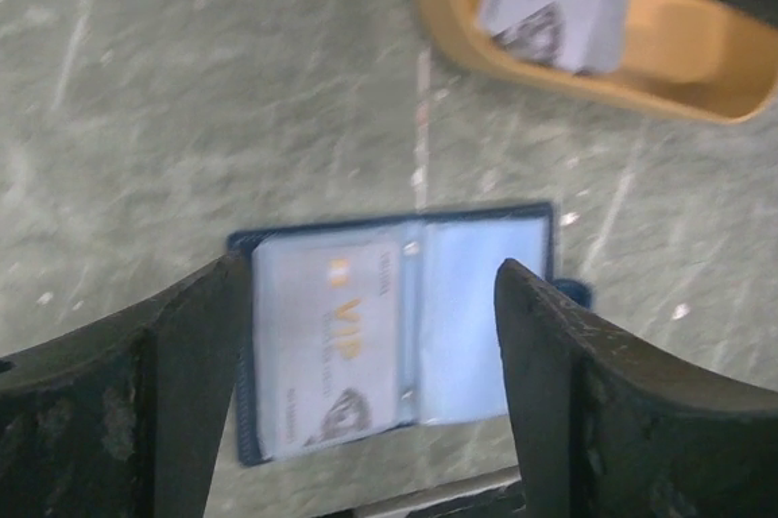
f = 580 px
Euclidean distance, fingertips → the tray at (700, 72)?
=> 24.6cm
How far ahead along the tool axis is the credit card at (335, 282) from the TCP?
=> 4.4cm
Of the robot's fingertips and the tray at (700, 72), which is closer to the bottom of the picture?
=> the robot's fingertips
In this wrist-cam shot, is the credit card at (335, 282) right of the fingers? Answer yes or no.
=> no
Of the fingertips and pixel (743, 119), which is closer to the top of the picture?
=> pixel (743, 119)
